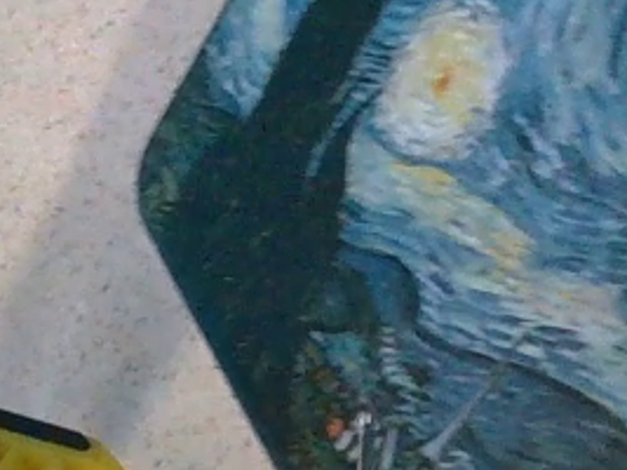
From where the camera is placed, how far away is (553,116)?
0.12 m

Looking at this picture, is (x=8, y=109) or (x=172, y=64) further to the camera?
(x=8, y=109)

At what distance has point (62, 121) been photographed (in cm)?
40.2

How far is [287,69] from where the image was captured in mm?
162

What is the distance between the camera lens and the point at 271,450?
5.61 inches

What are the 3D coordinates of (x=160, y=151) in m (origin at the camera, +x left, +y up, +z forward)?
(0.030, 0.016, 0.188)

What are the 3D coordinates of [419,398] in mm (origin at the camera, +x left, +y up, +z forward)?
(-14, -22, 122)

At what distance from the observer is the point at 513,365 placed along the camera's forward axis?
0.369 feet

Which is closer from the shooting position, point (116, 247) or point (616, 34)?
point (616, 34)

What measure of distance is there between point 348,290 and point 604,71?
4.8cm

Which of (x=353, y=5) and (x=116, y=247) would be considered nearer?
(x=353, y=5)

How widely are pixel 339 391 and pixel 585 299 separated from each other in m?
0.04

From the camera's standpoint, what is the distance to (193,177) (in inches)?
6.94

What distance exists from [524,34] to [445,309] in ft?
0.12

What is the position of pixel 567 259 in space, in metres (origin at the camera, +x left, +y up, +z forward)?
(-0.031, -0.003, 0.110)

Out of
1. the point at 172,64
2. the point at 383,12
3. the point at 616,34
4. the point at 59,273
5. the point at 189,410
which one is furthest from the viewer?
the point at 59,273

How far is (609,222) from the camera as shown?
108 millimetres

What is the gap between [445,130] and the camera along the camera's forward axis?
13.1 centimetres

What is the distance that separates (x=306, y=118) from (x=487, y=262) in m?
0.05

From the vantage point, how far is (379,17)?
0.485 ft

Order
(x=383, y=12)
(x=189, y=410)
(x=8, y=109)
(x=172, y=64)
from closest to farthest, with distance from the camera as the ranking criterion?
(x=383, y=12) < (x=189, y=410) < (x=172, y=64) < (x=8, y=109)

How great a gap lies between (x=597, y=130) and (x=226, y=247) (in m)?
0.07

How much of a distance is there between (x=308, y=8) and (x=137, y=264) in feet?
0.61
